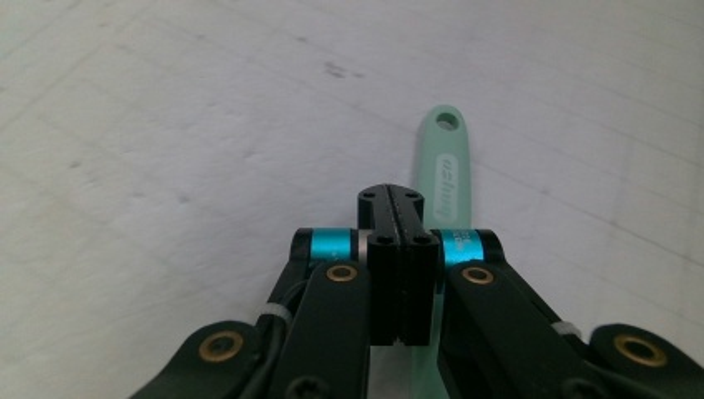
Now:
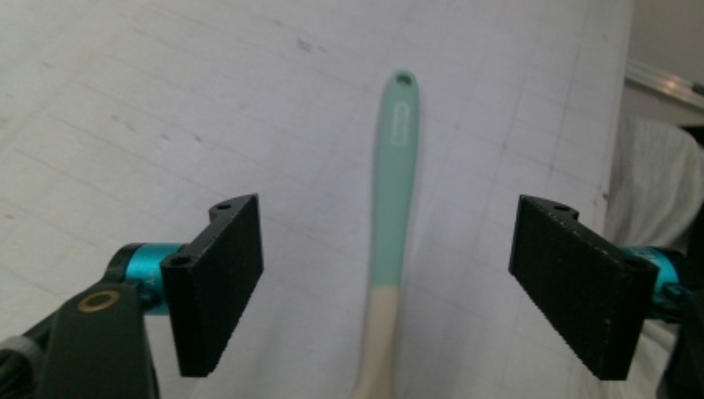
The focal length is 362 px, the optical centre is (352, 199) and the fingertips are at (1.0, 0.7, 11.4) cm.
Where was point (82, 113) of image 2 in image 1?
[31, 157]
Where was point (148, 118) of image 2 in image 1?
[119, 167]
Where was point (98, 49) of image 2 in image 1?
[67, 68]
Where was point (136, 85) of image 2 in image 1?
[110, 119]
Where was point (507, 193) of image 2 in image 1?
[624, 297]
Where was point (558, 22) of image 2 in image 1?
[676, 43]
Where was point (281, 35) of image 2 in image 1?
[304, 56]
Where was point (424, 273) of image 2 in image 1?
out of view
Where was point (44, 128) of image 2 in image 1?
out of view
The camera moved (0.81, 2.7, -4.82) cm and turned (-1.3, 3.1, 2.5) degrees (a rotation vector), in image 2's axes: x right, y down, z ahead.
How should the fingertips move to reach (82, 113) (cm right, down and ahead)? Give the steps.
Same point in image 1: (31, 157)
Lens distortion: small
With the camera's turn undone = (31, 157) rotated by (1.3, -3.1, -2.5) degrees = (-9, 162)
Shift in x = -9 - 82 = -91 px
Pixels from centre = -9 - 352 = -361 px
Depth = (focal length * move right - pixels from centre * move ahead) / shift = (362 * 0.81 - (-361) * (-4.82)) / (-91) = (293.22 - 1740.02) / (-91) = -1446.8 / (-91) = 15.9 cm
Right of the camera = (x - centre x) * depth / focal length = (82 - 352) * 15.9 / 362 = -11.9 cm
Down from the camera = (y - centre y) * depth / focal length = (113 - 199) * 15.9 / 362 = -3.8 cm
Offset = (right, down, depth) - fingertips = (-11.9, -3.8, 15.9) - (1.0, 0.7, 11.4) = (-12.9, -4.5, 4.5) cm
Would the fingertips close on that exact spot? no
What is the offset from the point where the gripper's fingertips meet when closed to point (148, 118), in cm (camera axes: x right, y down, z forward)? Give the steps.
Same point in image 1: (119, 167)
Lens distortion: small
With the camera's turn undone = (119, 167) rotated by (1.3, -3.1, -2.5) degrees = (88, 168)
Shift in x = 88 - 148 = -60 px
Pixels from centre = 88 - 352 = -264 px
Depth = (focal length * move right - pixels from centre * move ahead) / shift = (362 * 0.81 - (-264) * (-4.82)) / (-60) = (293.22 - 1272.48) / (-60) = -979.26 / (-60) = 16.3 cm
Right of the camera = (x - centre x) * depth / focal length = (148 - 352) * 16.3 / 362 = -9.2 cm
Down from the camera = (y - centre y) * depth / focal length = (118 - 199) * 16.3 / 362 = -3.6 cm
Offset = (right, down, depth) - fingertips = (-9.2, -3.6, 16.3) - (1.0, 0.7, 11.4) = (-10.2, -4.3, 4.9) cm
Would the fingertips close on that exact spot? no
